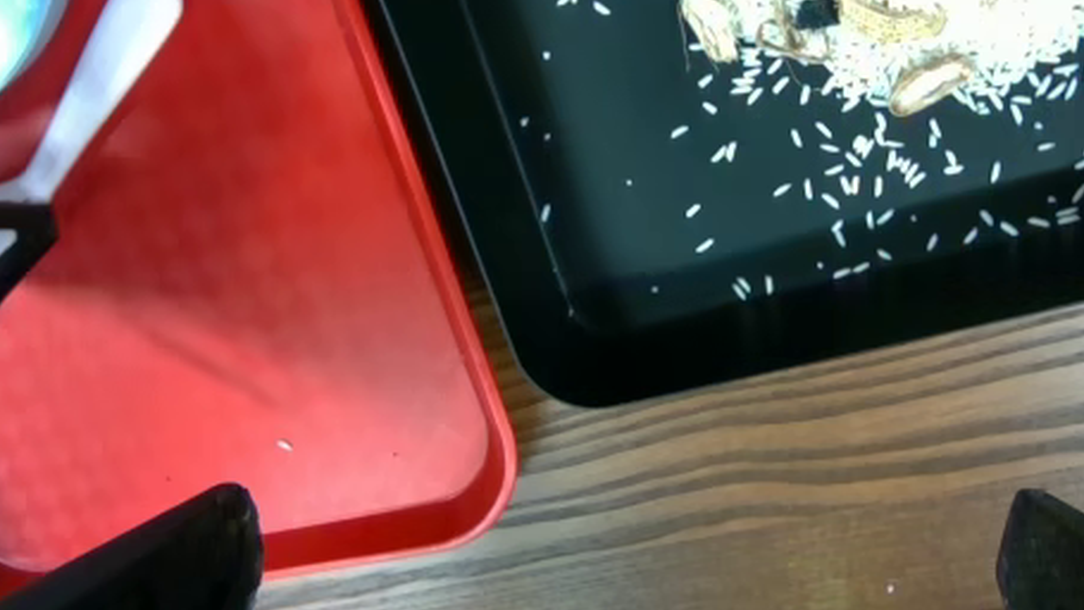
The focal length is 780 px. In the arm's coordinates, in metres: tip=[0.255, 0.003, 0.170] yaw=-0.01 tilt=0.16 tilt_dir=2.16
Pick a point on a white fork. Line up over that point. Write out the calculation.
White fork: at (141, 15)
Spot straight below the gripper: (679, 194)
Gap right in the image ≈ -0.186 m
Gap up in the image ≈ 0.057 m
Image right, in the arm's axes = (cos(yaw), sin(yaw)) = (cos(-0.01), sin(-0.01)) = (1.000, -0.010)
Image up, in the arm's axes = (-sin(yaw), cos(yaw)) = (0.010, 1.000)
Move = gap right × image right + gap up × image up = -0.186 × (1.000, -0.010) + 0.057 × (0.010, 1.000) = (-0.185, 0.059) m
Goal = tip + move = (0.255, 0.003) + (-0.185, 0.059) = (0.070, 0.062) m
Length of the move = √((-0.185)² + 0.059²) = 0.194 m
Lined up before moving (within 0.02 m)? 0.194 ≥ 0.02, so no
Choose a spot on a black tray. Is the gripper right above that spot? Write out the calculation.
Black tray: at (627, 322)
Spot straight below the gripper: (679, 194)
Gap right in the image ≈ -0.018 m
Gap up in the image ≈ -0.049 m
Image right, in the arm's axes = (cos(yaw), sin(yaw)) = (cos(-0.01), sin(-0.01)) = (1.000, -0.010)
Image up, in the arm's axes = (-sin(yaw), cos(yaw)) = (0.010, 1.000)
Move = gap right × image right + gap up × image up = -0.018 × (1.000, -0.010) + (-0.049) × (0.010, 1.000) = (-0.018, -0.049) m
Goal = tip + move = (0.255, 0.003) + (-0.018, -0.049) = (0.237, -0.046) m
Length of the move = √((-0.018)² + (-0.049)²) = 0.052 m
Lined up (within 0.02 m)? 0.052 ≥ 0.02, so no
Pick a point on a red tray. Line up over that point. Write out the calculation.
Red tray: at (237, 322)
Spot straight below the gripper: (679, 194)
Gap right in the image ≈ -0.171 m
Gap up in the image ≈ -0.058 m
Image right, in the arm's axes = (cos(yaw), sin(yaw)) = (cos(-0.01), sin(-0.01)) = (1.000, -0.010)
Image up, in the arm's axes = (-sin(yaw), cos(yaw)) = (0.010, 1.000)
Move = gap right × image right + gap up × image up = -0.171 × (1.000, -0.010) + (-0.058) × (0.010, 1.000) = (-0.172, -0.056) m
Goal = tip + move = (0.255, 0.003) + (-0.172, -0.056) = (0.083, -0.053) m
Length of the move = √((-0.172)² + (-0.056)²) = 0.181 m
Lined up before moving (within 0.02 m)? 0.181 ≥ 0.02, so no
